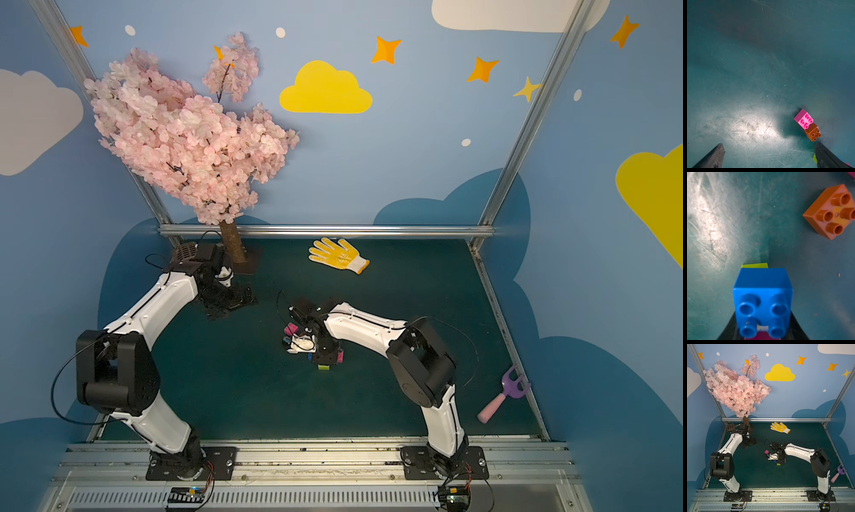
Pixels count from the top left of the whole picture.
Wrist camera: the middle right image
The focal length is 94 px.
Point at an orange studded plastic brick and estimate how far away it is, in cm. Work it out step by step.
Pixel: (832, 212)
Opposite edges: (819, 196), (846, 226)
Size in pixels = sqrt((846 - 819)^2 + (226 - 196)^2) = 40 px
Real size: about 3.6 cm
Depth = focal length * real size / size in pixels = 94 * 3.6 / 40 = 8.5 cm
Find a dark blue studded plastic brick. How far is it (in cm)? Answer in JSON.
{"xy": [763, 288], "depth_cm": 6.1}
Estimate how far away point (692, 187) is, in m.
0.084
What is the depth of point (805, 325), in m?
0.169
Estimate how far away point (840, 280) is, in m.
0.135
